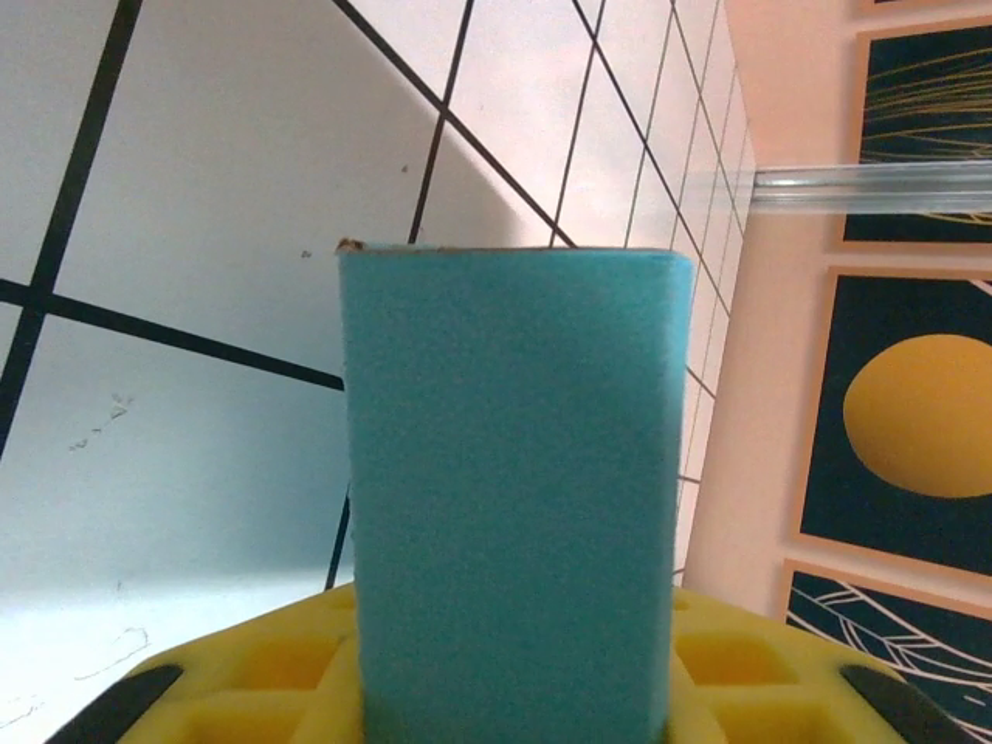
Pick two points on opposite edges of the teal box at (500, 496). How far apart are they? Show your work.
Actual size ≈ 2.9 cm
Opposite edges: (350, 492), (674, 501)
Apparent size = √((674 − 350)² + (501 − 492)²) = 324 px
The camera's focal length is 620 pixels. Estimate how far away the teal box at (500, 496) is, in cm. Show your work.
Depth = focal length × actual size ÷ apparent size = 620 × 2.9 ÷ 324 = 5.5 cm
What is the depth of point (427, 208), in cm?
21.0
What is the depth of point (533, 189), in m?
0.273
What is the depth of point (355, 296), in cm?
5.2
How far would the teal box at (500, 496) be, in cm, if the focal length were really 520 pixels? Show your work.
Depth = focal length × actual size ÷ apparent size = 520 × 2.9 ÷ 324 = 4.7 cm
